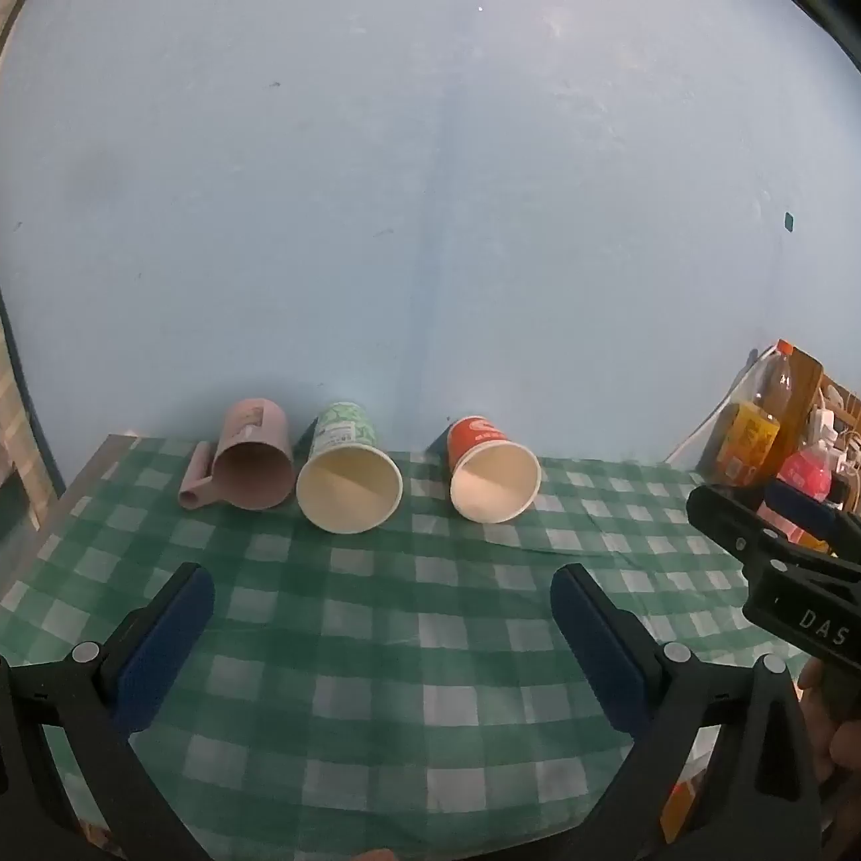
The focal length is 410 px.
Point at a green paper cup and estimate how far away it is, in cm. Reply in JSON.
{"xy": [348, 479], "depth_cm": 35.1}
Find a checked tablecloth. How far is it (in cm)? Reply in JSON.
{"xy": [383, 663], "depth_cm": 24.4}
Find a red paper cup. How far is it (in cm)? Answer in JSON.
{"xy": [493, 472], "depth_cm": 37.9}
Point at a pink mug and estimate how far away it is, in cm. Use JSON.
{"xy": [251, 457], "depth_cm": 37.8}
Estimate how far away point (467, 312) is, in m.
0.40
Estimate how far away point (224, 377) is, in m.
0.41
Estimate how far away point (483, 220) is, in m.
0.34
